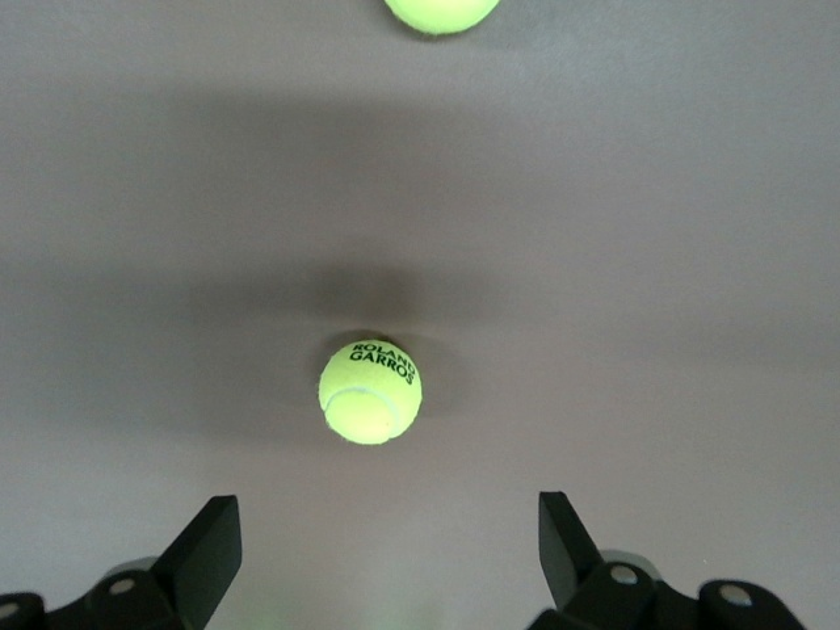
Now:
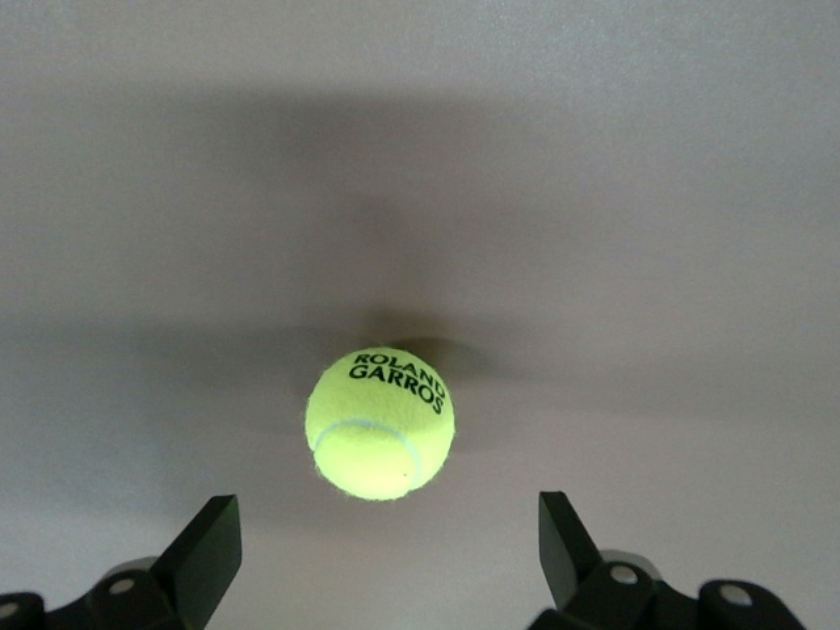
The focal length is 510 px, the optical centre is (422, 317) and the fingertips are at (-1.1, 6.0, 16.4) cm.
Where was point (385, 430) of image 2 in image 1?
[374, 394]
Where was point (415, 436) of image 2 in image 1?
[394, 399]
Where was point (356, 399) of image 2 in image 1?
[355, 374]
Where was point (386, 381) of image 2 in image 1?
[375, 362]
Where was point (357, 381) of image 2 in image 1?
[355, 362]
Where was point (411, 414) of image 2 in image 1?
[391, 384]
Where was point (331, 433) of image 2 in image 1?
[338, 397]
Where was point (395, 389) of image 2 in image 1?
[381, 367]
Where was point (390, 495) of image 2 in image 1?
[377, 441]
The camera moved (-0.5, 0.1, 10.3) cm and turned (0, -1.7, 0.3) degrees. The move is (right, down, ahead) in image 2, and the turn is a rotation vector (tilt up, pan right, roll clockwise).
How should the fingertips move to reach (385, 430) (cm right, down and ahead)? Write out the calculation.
Same point in image 1: (374, 394)
Lens distortion: small
Corrected for the turn = (374, 394) rotated by (0, 1.7, -0.3) degrees = (390, 394)
Disparity in y = 394 - 430 = -36 px
Pixels from centre = 394 - 317 = 77 px
Depth = (focal length * move down - pixels from centre * move ahead) / disparity = (510 * 0.1 - 77 * 10.3) / (-36) = (51 - 793.1) / (-36) = -742.1 / (-36) = 20.6 cm
Right of the camera = (x - centre x) * depth / focal length = (385 - 422) * 20.6 / 510 = -1.5 cm
Down from the camera = (y - centre y) * depth / focal length = (430 - 317) * 20.6 / 510 = 4.6 cm
Offset = (right, down, depth) - fingertips = (-1.5, 4.6, 20.6) - (-1.1, 6.0, 16.4) = (-0.4, -1.4, 4.2) cm
Between the fingers? no
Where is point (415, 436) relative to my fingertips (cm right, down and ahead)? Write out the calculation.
Same point in image 1: (394, 399)
Lens distortion: small
Corrected for the turn = (394, 399) rotated by (0, 1.7, -0.3) degrees = (410, 399)
Disparity in y = 399 - 436 = -37 px
Pixels from centre = 399 - 317 = 82 px
Depth = (focal length * move down - pixels from centre * move ahead) / disparity = (510 * 0.1 - 82 * 10.3) / (-37) = (51 - 844.6) / (-37) = -793.6 / (-37) = 21.4 cm
Right of the camera = (x - centre x) * depth / focal length = (415 - 422) * 21.4 / 510 = -0.3 cm
Down from the camera = (y - centre y) * depth / focal length = (436 - 317) * 21.4 / 510 = 5.0 cm
Offset = (right, down, depth) - fingertips = (-0.3, 5.0, 21.4) - (-1.1, 6.0, 16.4) = (0.8, -1.0, 5.0) cm
Between the fingers? no
